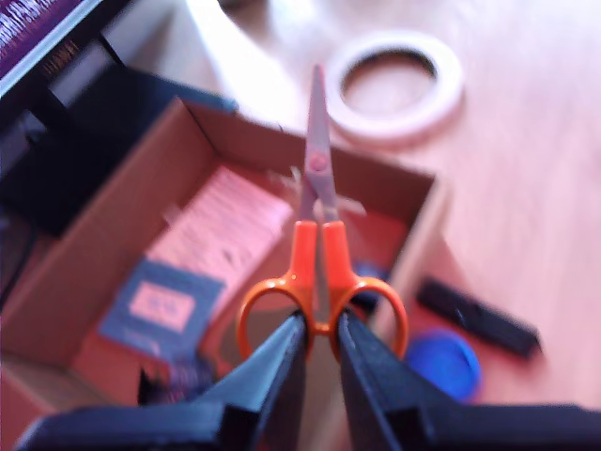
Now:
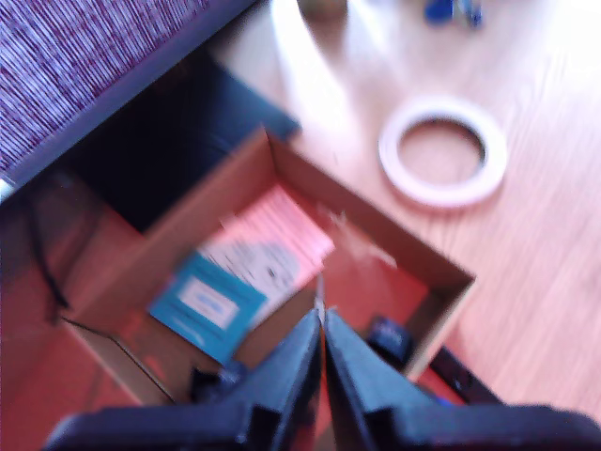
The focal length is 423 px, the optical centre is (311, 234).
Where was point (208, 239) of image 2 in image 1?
[155, 240]
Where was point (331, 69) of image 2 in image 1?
[260, 47]
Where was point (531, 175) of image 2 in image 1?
[494, 79]
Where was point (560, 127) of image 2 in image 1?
[512, 26]
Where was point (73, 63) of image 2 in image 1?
out of view
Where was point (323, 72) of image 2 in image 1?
[251, 51]
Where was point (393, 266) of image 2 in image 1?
[362, 212]
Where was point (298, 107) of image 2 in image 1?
[230, 88]
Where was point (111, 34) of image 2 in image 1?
out of view
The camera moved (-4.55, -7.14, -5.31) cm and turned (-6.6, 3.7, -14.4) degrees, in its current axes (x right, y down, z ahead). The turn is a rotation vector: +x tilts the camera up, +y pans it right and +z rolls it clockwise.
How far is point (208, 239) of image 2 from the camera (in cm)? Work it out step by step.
Match in image 1: (155, 240)
Lens distortion: small
Corrected for the turn = (155, 240) rotated by (6.6, -3.7, 14.4) degrees = (131, 147)
Parallax in y = 147 - 239 = -92 px
Pixels from centre = 147 - 234 = -87 px
Depth = (focal length * move down - pixels from centre * move ahead) / parallax = (423 * (-7.14) - (-87) * (-5.31)) / (-92) = (-3020.22 - 461.97) / (-92) = -3482.19 / (-92) = 37.8 cm
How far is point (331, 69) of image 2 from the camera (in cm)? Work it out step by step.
Match in image 1: (260, 47)
Lens distortion: small
Corrected for the turn = (260, 47) rotated by (6.6, -3.7, 14.4) degrees = (286, -27)
Parallax in y = -27 - 69 = -96 px
Pixels from centre = -27 - 234 = -261 px
Depth = (focal length * move down - pixels from centre * move ahead) / parallax = (423 * (-7.14) - (-261) * (-5.31)) / (-96) = (-3020.22 - 1385.91) / (-96) = -4406.13 / (-96) = 45.9 cm
